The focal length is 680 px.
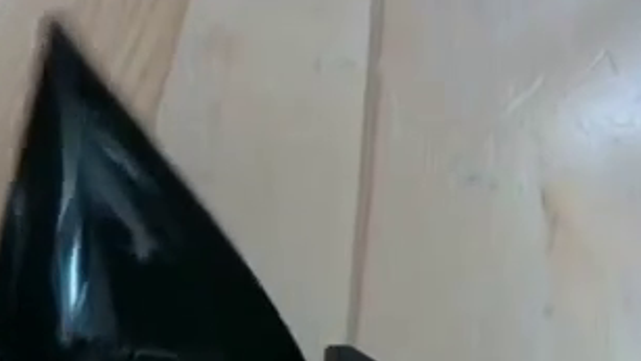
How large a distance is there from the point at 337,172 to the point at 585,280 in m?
0.056

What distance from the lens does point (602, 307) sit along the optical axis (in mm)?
143

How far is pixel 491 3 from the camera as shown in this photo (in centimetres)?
18.7

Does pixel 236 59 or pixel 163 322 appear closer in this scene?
pixel 163 322

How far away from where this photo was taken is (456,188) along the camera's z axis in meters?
0.147

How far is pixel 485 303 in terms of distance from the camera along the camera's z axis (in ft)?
0.440

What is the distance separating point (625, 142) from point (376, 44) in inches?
2.52

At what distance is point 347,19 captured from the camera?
0.165 metres

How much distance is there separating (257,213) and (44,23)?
0.058 metres

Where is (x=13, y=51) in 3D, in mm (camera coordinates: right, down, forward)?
(-59, -25, 127)

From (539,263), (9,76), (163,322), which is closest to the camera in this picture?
(163,322)

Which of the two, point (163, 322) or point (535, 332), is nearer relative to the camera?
point (163, 322)

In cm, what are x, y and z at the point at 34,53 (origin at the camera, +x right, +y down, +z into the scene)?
(-5.6, -2.5, 12.8)

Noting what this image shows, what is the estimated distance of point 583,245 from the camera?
15.1 cm

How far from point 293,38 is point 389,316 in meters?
0.066

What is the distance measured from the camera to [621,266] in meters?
0.152

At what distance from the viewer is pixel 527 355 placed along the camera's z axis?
13.0 cm
